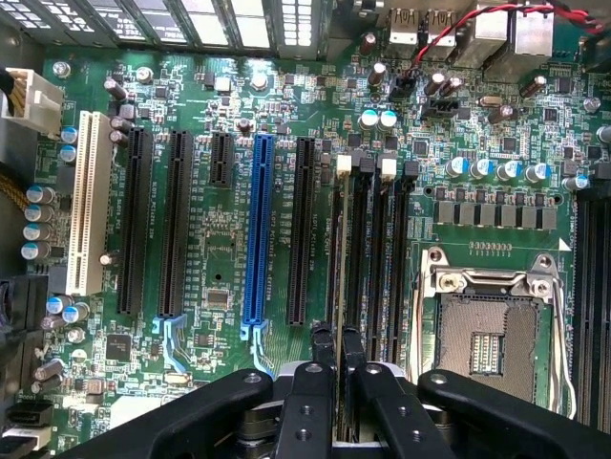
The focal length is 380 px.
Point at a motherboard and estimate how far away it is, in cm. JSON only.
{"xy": [242, 203], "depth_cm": 18.9}
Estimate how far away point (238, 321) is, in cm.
18.7
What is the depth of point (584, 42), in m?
0.19
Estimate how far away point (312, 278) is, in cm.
18.7
